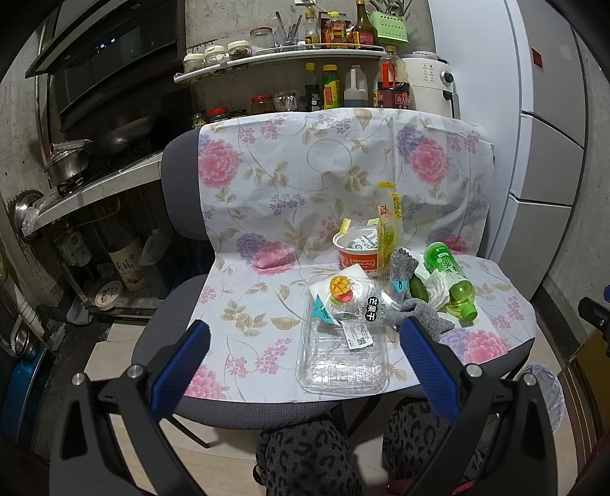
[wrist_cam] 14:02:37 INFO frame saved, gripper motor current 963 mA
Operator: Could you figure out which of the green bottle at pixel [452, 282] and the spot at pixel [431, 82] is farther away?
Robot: The spot at pixel [431, 82].
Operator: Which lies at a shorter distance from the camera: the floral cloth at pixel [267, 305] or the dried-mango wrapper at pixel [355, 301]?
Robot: The dried-mango wrapper.
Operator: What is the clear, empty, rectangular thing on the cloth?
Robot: A plastic tray
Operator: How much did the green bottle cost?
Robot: I can't tell its price from the photo.
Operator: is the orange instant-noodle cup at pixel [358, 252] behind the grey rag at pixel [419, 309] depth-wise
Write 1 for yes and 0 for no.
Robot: 1
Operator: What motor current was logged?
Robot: 963 mA
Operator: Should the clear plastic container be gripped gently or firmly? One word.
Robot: Gently
